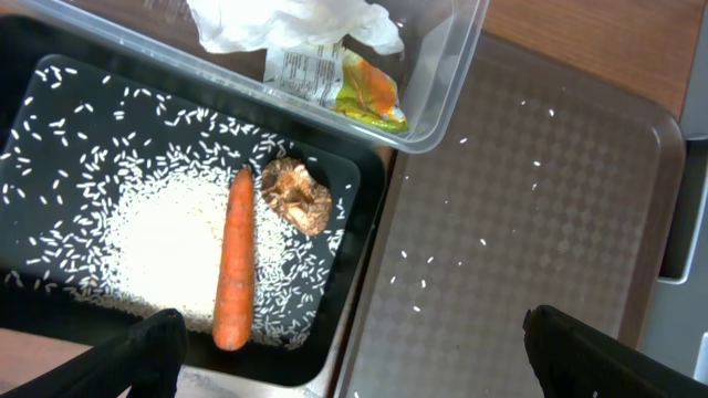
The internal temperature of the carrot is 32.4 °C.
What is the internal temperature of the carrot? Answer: The internal temperature of the carrot is 32.4 °C.
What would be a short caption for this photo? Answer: Food items and trays seen from above
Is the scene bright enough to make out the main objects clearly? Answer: Yes, the scene is well lit and the main objects are easy to make out.
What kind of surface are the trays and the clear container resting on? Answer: A brown, wood-look surface
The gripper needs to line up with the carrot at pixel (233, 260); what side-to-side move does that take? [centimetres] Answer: 8.9 cm to the left to line up with the carrot at pixel (233, 260).
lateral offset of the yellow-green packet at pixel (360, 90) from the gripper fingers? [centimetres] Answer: Something like 0.3 cm to the right.
